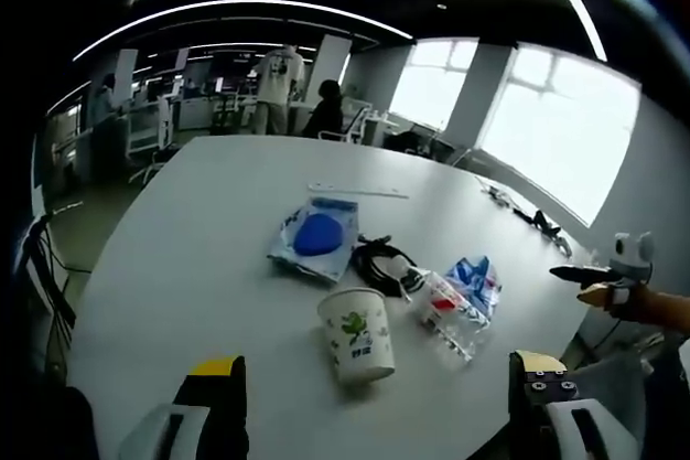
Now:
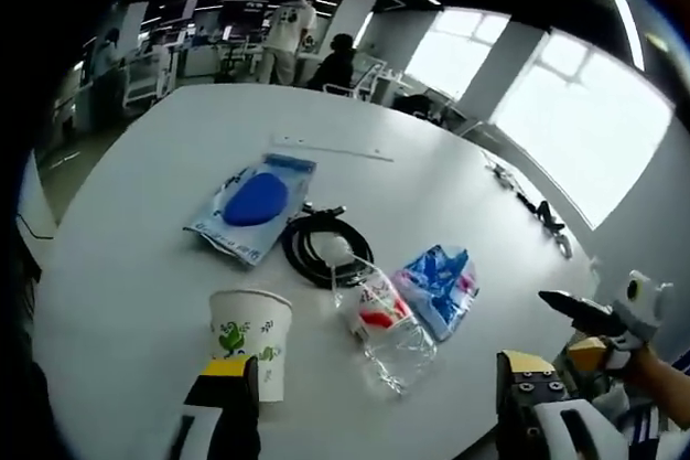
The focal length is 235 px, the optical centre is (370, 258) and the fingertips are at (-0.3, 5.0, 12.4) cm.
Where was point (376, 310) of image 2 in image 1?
[442, 297]
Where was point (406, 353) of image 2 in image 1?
[468, 327]
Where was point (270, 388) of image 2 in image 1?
[389, 358]
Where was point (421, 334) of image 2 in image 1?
[476, 312]
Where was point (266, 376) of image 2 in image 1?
[386, 348]
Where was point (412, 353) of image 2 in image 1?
[473, 326]
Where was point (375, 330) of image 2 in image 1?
[444, 312]
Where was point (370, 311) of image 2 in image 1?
[439, 299]
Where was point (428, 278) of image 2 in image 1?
[463, 282]
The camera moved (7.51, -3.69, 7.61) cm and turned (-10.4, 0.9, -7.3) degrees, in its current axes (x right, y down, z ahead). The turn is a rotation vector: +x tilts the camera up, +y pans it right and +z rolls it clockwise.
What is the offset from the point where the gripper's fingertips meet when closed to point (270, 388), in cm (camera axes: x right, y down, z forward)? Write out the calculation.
In image 1: (389, 358)
Lens distortion: too large to triangulate
Estimated depth ≈ 13.4 cm
Right of the camera ≈ -7.0 cm
Down from the camera ≈ 9.1 cm
Offset = (right, down, depth) − fingertips = (-7.0, 9.1, 13.4) − (-0.3, 5.0, 12.4) = (-6.7, 4.1, 1.0) cm
Between the fingers? no
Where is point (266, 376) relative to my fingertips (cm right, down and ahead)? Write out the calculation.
In image 1: (386, 348)
Lens distortion: too large to triangulate
Estimated depth ≈ 13.5 cm
Right of the camera ≈ -7.2 cm
Down from the camera ≈ 8.1 cm
Offset = (right, down, depth) − fingertips = (-7.2, 8.1, 13.5) − (-0.3, 5.0, 12.4) = (-6.9, 3.1, 1.1) cm
Between the fingers? no
